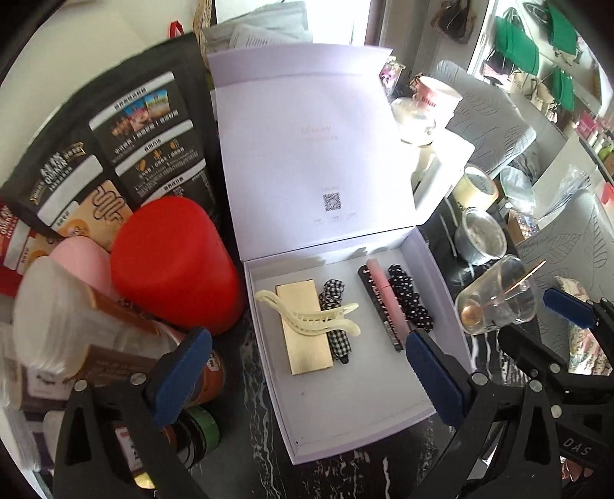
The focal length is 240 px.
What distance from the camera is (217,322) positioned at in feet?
0.760

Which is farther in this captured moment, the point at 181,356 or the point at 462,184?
the point at 462,184

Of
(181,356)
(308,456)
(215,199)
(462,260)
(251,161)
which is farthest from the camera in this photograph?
(462,260)

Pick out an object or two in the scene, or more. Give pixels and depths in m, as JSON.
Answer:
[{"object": "flat gold rectangular case", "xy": [307, 356], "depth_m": 0.226}, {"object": "black-and-white gingham hair clip", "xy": [339, 346], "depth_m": 0.247}, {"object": "red cylindrical canister", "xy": [172, 264], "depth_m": 0.150}, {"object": "black white-dotted scrunchie", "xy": [410, 301], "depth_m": 0.271}, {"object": "black printed carton", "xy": [378, 306], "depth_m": 0.279}, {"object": "copper spoon", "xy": [495, 299], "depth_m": 0.201}]

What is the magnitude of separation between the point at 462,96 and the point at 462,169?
409 millimetres

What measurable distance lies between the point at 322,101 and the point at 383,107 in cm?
8.6

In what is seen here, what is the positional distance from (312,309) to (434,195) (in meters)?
0.239

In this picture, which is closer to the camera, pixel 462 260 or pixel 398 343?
pixel 398 343

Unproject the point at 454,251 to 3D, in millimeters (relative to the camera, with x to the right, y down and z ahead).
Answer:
(249, -13, 338)

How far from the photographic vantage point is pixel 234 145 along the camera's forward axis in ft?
0.764

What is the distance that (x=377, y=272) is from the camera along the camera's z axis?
0.279 metres

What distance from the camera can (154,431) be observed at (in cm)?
4.3

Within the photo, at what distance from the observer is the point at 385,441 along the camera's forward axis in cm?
21.4

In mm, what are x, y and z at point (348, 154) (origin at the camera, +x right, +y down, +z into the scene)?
(50, -124, 255)

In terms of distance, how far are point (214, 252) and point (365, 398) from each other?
0.230 metres

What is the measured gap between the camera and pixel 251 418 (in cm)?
22.6

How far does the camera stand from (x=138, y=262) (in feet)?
0.479

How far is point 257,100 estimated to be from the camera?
23.0 centimetres
